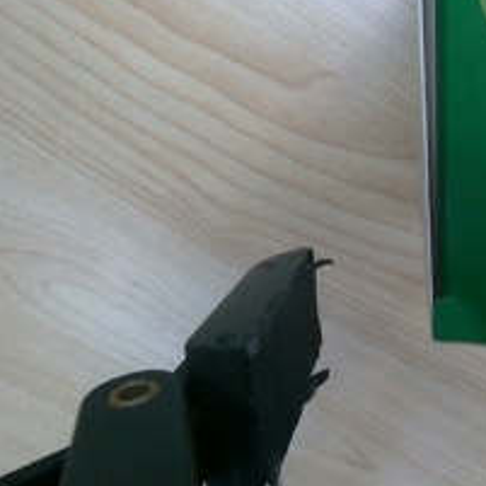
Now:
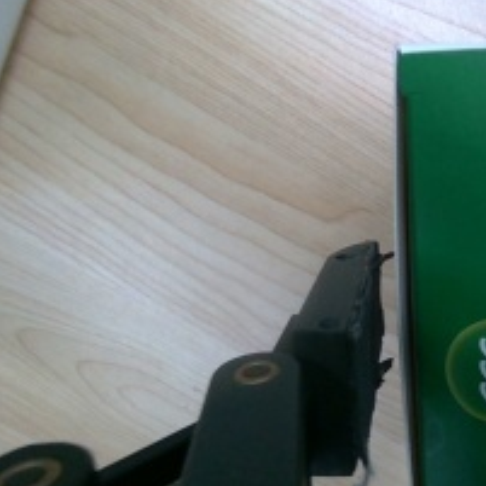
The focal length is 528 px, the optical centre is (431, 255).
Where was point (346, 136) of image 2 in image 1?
out of view
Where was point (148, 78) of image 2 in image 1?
out of view
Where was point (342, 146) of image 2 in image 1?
[308, 1]
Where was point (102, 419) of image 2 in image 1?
[22, 320]
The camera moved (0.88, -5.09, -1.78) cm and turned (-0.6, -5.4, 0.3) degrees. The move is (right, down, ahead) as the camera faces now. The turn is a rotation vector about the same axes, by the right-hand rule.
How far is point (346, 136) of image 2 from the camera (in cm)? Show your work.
In image 1: out of view, so can't triangulate
Depth by eye ≈ 21.2 cm
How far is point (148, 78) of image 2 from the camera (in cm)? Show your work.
In image 1: out of view, so can't triangulate
Depth by eye ≈ 20.9 cm
